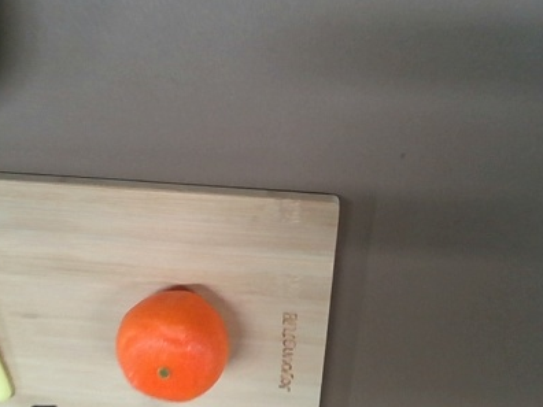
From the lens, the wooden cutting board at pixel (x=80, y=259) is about 37.0 centimeters away.
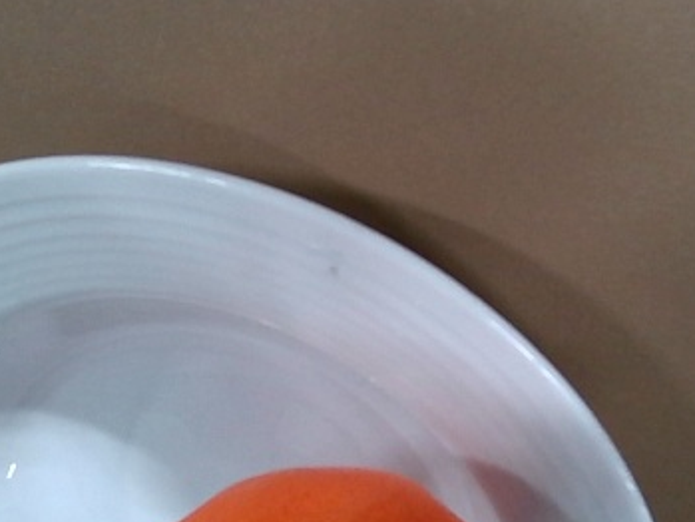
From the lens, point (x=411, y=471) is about 17.4 centimeters away.
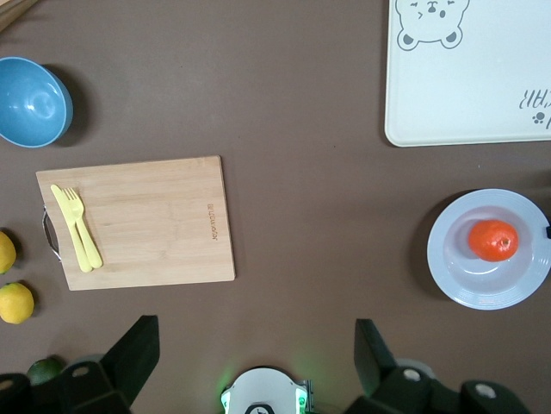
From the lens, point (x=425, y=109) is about 56.5 centimeters away.
